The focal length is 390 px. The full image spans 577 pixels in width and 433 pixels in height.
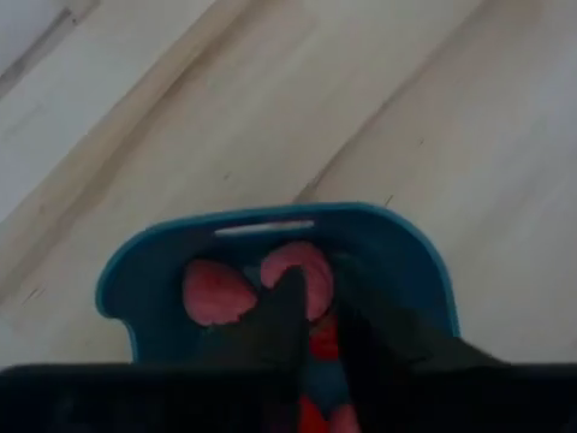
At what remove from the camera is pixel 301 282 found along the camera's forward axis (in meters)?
0.095

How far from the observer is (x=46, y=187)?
17.9 centimetres

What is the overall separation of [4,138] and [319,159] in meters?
0.150

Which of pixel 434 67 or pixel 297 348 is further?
pixel 434 67

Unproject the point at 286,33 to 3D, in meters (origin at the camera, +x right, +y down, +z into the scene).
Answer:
(-0.001, -0.086, 0.183)

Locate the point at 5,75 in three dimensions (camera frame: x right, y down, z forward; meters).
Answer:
(-0.137, -0.068, 0.185)

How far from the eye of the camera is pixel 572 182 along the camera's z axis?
0.172 meters

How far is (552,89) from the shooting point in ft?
0.579

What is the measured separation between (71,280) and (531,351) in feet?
0.673

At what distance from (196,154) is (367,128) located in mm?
79

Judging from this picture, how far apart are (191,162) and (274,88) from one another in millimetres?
51

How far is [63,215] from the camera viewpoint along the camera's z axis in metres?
0.178

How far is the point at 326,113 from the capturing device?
178 millimetres

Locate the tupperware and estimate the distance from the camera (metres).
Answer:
(142, 271), 0.125 metres

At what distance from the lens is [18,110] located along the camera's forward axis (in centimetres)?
18.3

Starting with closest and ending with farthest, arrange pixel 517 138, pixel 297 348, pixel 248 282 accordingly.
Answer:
pixel 297 348, pixel 248 282, pixel 517 138

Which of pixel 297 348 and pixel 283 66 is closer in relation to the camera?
pixel 297 348

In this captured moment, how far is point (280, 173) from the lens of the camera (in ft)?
0.579
